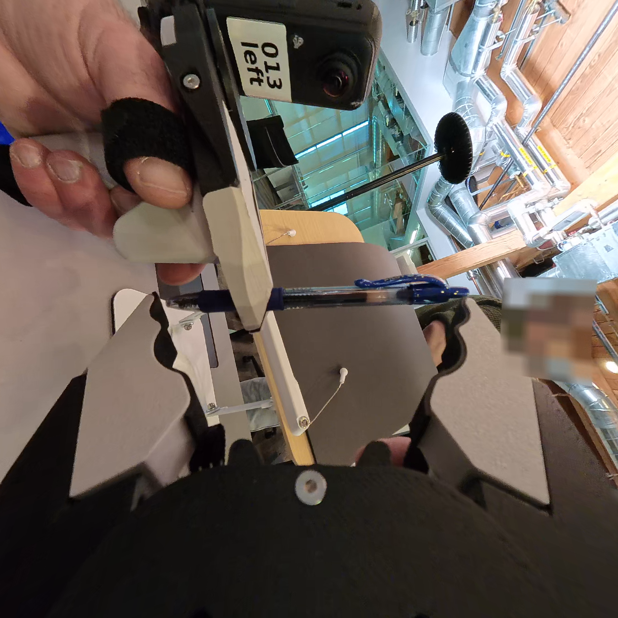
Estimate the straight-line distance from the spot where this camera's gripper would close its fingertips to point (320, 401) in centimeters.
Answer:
20.0

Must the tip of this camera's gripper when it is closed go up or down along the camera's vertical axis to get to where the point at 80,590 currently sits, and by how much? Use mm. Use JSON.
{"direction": "down", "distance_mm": 56}

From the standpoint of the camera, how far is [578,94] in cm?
230.3

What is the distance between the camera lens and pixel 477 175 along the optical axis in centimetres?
367.1

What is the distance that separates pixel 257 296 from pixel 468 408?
0.268 feet

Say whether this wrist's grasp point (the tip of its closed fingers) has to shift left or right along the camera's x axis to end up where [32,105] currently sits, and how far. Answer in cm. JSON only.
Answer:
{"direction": "left", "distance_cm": 12.4}

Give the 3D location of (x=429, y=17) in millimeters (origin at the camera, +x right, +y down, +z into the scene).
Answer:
(1301, -3135, 2792)

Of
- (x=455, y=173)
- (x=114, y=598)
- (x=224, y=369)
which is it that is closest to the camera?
(x=114, y=598)

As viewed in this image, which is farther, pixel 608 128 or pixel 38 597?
pixel 608 128

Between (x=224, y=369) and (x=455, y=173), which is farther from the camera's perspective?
(x=455, y=173)

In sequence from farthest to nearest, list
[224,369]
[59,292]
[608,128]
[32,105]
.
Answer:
[608,128]
[224,369]
[59,292]
[32,105]

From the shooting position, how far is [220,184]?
0.10 metres

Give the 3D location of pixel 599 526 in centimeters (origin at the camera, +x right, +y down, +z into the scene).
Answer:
(5.4, 4.0, 4.8)

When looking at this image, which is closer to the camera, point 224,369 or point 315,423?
point 315,423

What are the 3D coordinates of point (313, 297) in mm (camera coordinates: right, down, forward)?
(2, -5, 120)

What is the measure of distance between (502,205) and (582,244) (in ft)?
3.69

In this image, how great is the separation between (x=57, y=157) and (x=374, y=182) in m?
1.84

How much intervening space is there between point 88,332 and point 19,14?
0.828ft

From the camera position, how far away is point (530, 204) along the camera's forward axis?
2.31m

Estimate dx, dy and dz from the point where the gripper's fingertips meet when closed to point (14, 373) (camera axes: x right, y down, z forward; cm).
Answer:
(-23.5, 6.6, 5.4)

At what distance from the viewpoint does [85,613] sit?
0.04 metres

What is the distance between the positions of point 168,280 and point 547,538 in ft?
0.53

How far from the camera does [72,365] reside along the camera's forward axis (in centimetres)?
24.8

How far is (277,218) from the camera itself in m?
0.36

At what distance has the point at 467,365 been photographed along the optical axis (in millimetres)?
83

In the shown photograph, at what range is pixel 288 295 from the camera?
0.12 meters

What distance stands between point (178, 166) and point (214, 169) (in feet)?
0.05
